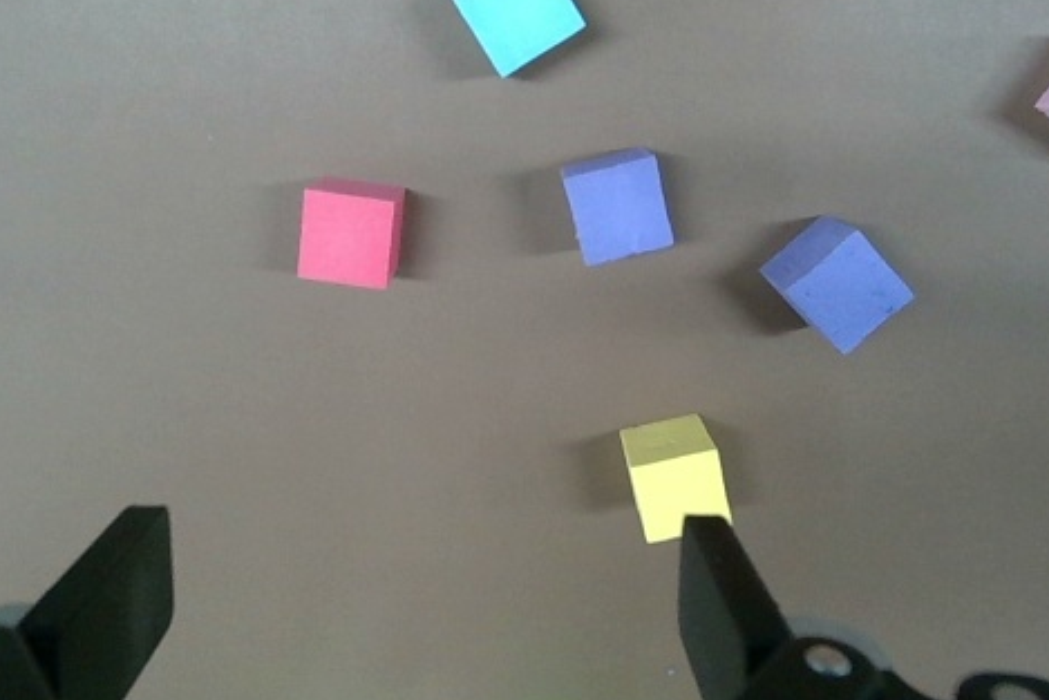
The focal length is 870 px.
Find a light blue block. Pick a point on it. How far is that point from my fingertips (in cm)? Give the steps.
Where the fingertips would meet: at (426, 561), depth ≈ 16.4 cm
Light blue block: at (616, 191), depth ≈ 54.8 cm
Ahead = object depth - fingertip depth = 54.8 - 16.4 = 38.4 cm
Right of the fingertips ≈ 9.6 cm
Down from the fingertips ≈ -8.9 cm
Straight-line distance = √(ahead² + right² + down²) = √(38.4² + 9.6² + (-8.9)²) = 40.6 cm
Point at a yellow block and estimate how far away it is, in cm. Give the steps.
Location: (676, 468)
Edge pixels: (635, 487), (721, 465)
Span in the image = √((721 - 635)² + (487 - 465)²) = 89 px
Real span ≈ 6.0 cm
Depth = focal length · real span / span in the image = 870 · 6.0 / 89 = 58.7 cm
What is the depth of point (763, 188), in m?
0.603
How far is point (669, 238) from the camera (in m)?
0.553
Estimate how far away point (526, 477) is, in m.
0.654
